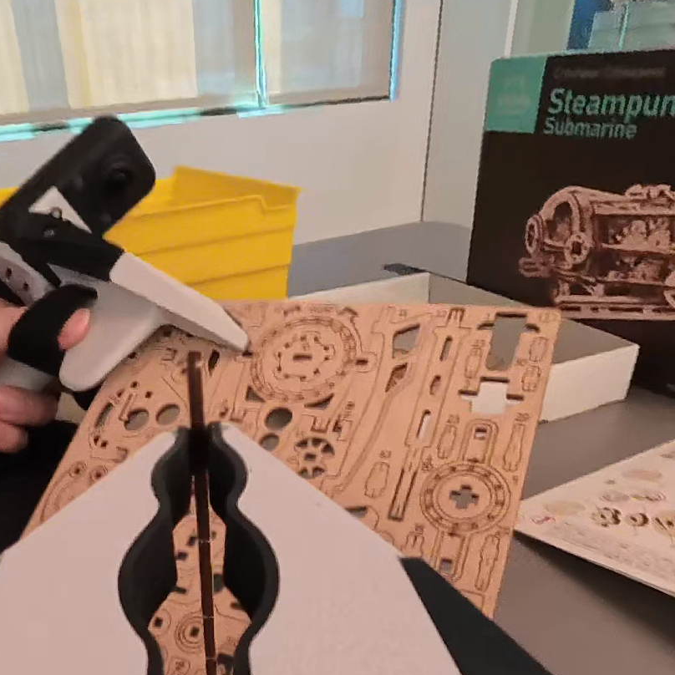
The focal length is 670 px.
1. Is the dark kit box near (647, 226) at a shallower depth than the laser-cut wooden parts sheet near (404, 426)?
no
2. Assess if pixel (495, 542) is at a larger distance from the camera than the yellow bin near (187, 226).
no
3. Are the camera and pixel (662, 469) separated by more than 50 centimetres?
no
